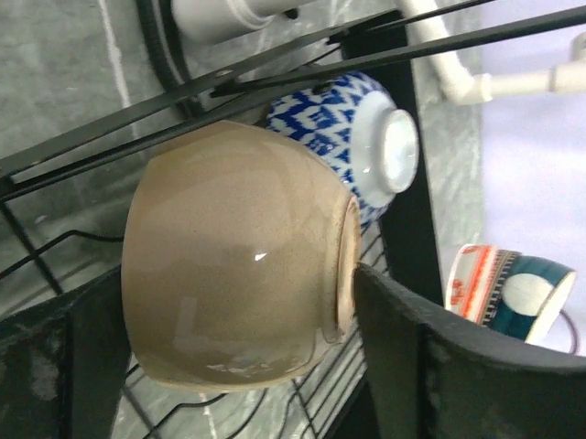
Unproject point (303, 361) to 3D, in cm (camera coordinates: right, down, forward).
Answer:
(0.3, 4.5, 12.5)

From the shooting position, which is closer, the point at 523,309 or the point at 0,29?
the point at 0,29

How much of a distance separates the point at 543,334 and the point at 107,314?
41.9 cm

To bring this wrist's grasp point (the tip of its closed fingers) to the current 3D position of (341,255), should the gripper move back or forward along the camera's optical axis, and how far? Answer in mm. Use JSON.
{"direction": "back", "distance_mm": 21}

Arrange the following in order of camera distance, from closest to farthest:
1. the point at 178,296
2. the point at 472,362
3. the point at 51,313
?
the point at 472,362 → the point at 51,313 → the point at 178,296

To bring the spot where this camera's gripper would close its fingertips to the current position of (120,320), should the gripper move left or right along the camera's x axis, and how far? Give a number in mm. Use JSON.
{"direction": "left", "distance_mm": 37}

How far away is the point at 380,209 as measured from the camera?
0.255 metres

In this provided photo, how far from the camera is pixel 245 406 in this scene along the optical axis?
0.890 ft

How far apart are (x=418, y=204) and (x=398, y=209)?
18mm

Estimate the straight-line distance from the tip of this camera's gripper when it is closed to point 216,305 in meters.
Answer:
0.040

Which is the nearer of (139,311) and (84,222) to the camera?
(139,311)

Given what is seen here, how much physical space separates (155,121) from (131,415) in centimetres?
15.6

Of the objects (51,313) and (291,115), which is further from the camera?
(291,115)

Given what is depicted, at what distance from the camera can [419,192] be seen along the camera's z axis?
0.315 m

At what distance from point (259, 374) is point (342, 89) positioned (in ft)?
0.538

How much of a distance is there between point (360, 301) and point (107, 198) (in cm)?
12.8

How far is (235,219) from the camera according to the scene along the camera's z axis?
4.41 inches

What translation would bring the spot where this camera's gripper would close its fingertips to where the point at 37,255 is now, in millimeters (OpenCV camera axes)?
(-93, -3, 14)

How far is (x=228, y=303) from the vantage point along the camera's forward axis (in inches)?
4.32

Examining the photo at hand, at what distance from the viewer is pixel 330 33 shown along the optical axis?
20.8 centimetres

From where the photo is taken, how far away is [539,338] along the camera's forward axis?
395mm

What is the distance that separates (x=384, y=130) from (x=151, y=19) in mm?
134

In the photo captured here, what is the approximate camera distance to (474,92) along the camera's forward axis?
48.9 centimetres

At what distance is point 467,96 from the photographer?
49.5 cm

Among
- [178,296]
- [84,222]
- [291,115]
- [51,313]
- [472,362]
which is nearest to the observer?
[472,362]

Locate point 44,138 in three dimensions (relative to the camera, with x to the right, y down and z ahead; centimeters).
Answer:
(-10.7, -3.5, 16.1)

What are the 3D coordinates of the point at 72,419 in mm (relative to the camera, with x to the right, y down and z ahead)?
(-53, 48, 90)
